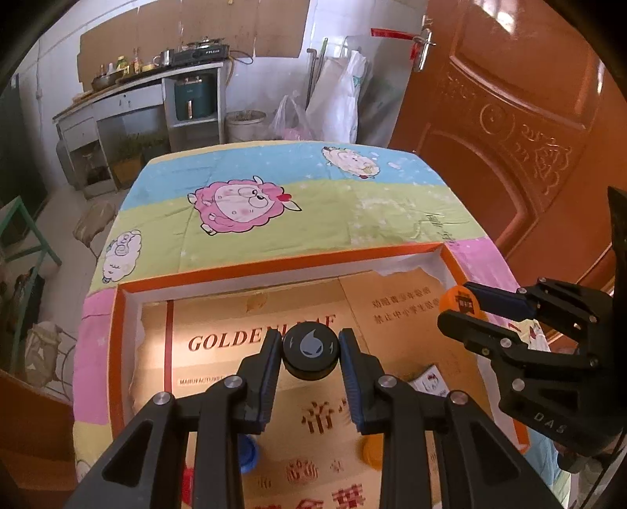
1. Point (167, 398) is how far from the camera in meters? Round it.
0.06
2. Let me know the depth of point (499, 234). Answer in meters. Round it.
0.48
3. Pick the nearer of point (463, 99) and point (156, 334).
point (156, 334)
